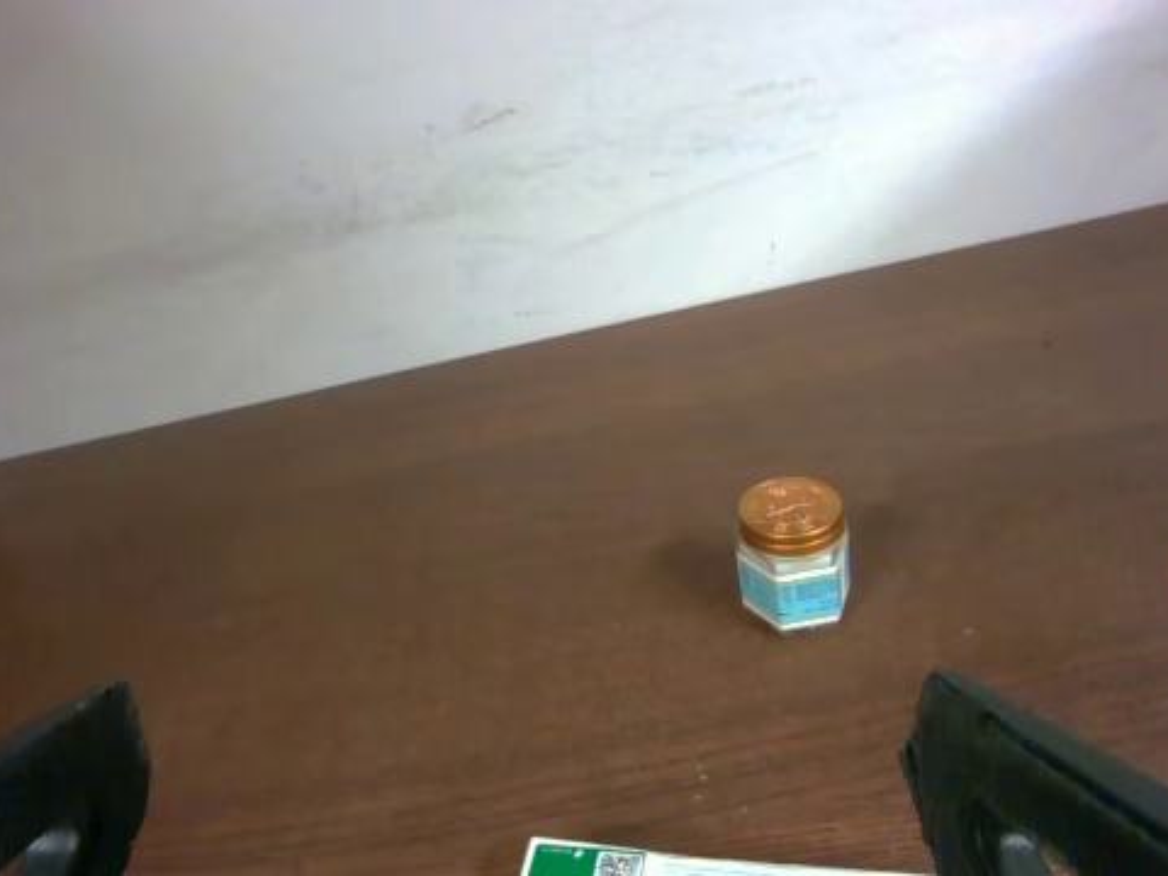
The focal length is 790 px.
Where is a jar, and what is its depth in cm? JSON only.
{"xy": [794, 580], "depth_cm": 30.4}
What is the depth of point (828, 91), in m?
0.535
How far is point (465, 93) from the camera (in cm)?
53.7
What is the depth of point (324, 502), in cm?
49.5
